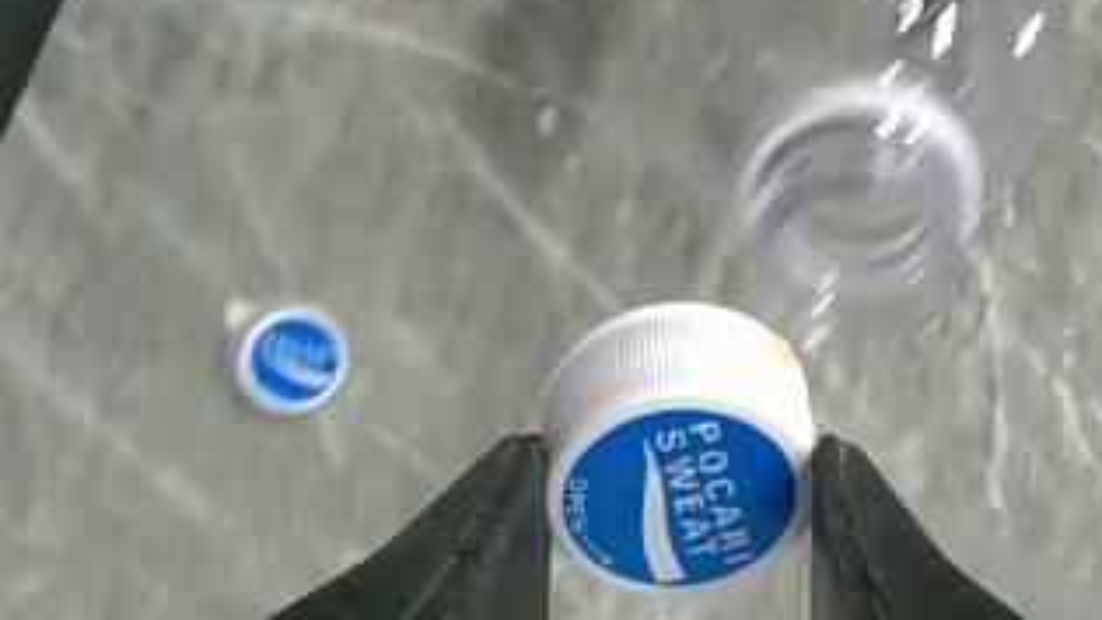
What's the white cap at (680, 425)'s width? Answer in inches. 1.1 inches
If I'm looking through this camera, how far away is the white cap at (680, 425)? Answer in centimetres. 14.0 centimetres
